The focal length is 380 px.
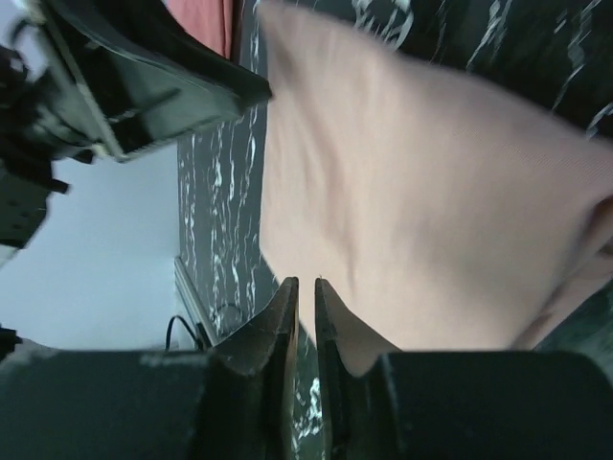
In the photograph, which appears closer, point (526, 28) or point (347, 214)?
point (526, 28)

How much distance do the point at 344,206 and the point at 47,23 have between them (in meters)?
0.197

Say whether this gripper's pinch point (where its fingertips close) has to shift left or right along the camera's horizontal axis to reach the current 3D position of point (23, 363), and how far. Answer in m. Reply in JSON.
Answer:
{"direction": "left", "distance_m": 0.025}

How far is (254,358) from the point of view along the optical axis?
0.072 metres

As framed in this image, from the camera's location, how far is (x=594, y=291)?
14.2 cm

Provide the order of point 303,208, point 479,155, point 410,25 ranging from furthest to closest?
point 303,208, point 410,25, point 479,155

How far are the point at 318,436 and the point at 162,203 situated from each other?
0.597 m

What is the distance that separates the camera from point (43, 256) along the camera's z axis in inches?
29.07

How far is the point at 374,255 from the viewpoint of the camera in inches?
8.40

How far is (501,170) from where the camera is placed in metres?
0.142

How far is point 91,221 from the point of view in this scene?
29.38 inches

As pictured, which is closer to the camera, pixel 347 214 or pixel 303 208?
pixel 347 214

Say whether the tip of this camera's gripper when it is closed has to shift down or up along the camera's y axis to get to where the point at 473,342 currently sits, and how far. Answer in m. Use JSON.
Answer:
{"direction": "down", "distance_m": 0.030}

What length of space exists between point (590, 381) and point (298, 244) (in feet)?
0.866

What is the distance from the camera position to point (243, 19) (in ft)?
1.246

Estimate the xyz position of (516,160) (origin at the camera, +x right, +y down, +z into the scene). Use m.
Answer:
(0.076, -0.027, 0.138)

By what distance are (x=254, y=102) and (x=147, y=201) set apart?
64.1cm

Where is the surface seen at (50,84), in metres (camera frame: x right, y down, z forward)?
(-0.170, -0.097, 0.242)

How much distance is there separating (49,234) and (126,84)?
64.6 centimetres

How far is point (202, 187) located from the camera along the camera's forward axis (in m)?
0.599

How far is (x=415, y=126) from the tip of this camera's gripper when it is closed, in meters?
0.088

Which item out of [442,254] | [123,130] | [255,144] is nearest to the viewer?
[442,254]

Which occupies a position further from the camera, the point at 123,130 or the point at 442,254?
the point at 123,130

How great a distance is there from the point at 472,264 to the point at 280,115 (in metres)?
0.186

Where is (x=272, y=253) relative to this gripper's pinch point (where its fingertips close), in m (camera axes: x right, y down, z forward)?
(-0.032, -0.002, 0.189)

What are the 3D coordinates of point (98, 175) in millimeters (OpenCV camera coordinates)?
(-401, -110, 704)

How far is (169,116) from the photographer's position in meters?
0.219
